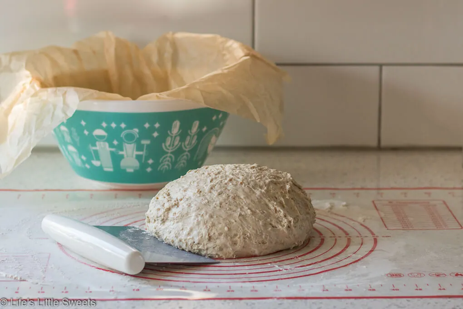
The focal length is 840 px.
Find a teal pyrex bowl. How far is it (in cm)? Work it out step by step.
Position in the image: (138, 140)
Endpoints: (59, 146), (221, 132)
Span in the image = √((221 - 59)² + (146 - 132)²) = 163 px
True span ≈ 18.7 cm
Depth = focal length · true span / span in the image = 840 · 18.7 / 163 = 96.4 cm
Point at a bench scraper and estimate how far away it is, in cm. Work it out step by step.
Position in the image: (116, 245)
Endpoints: (41, 228), (216, 261)
Span in the image = √((216 - 41)² + (261 - 228)²) = 178 px
True span ≈ 16.8 cm
Depth = focal length · true span / span in the image = 840 · 16.8 / 178 = 79.3 cm
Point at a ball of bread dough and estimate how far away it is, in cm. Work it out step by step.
Position in the image: (232, 211)
Endpoints: (147, 212), (314, 211)
Span in the image = √((314 - 147)² + (212 - 211)²) = 167 px
True span ≈ 16.2 cm
Depth = focal length · true span / span in the image = 840 · 16.2 / 167 = 81.5 cm
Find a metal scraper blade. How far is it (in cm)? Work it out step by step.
Position in the image: (155, 246)
Endpoints: (94, 226), (216, 262)
Span in the image = √((216 - 94)² + (262 - 226)²) = 127 px
True span ≈ 12.3 cm
Depth = focal length · true span / span in the image = 840 · 12.3 / 127 = 81.4 cm
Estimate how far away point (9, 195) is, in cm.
99.2
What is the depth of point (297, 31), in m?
1.16
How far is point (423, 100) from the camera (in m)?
1.19
